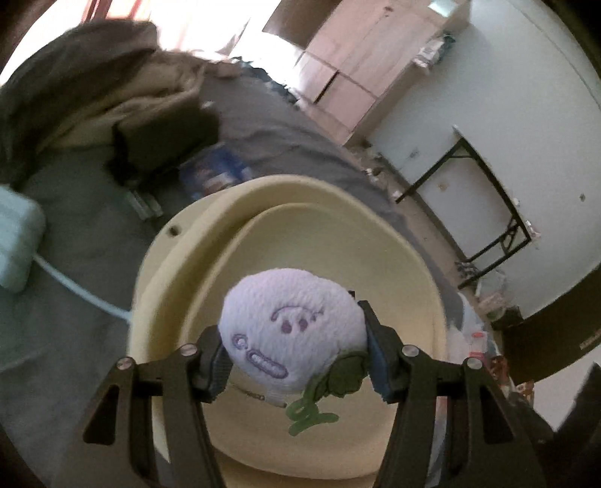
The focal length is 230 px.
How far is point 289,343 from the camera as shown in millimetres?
73

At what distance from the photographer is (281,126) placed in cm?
27.5

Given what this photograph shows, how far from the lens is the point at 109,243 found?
117mm

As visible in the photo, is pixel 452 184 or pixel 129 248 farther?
pixel 452 184

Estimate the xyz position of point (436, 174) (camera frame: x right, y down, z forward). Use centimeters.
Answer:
(113.3, -59.9, 157.8)

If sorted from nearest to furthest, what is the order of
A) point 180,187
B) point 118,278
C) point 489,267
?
point 118,278
point 180,187
point 489,267

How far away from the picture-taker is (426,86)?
1.257 m

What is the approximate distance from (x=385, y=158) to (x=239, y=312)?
200.8cm

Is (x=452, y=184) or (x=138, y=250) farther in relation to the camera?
(x=452, y=184)

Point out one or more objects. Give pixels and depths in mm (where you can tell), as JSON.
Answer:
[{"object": "cream basin", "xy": [180, 255]}, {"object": "blue packet", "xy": [214, 173]}, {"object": "black-legged folding table", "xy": [490, 176], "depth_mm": 1091}, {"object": "grey bedcover", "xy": [75, 300]}, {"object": "pale purple plush toy", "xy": [289, 330], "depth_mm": 74}]

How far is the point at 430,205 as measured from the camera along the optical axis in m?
1.711

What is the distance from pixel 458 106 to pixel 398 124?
1.799 ft

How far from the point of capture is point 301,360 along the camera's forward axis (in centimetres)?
7.2

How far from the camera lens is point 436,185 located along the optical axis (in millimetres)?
1611

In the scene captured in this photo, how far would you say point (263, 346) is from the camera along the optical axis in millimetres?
73

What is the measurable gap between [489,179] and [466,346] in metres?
1.602

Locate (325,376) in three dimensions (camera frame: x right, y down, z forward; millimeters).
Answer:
(10, 46, 73)

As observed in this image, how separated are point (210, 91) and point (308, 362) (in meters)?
0.325
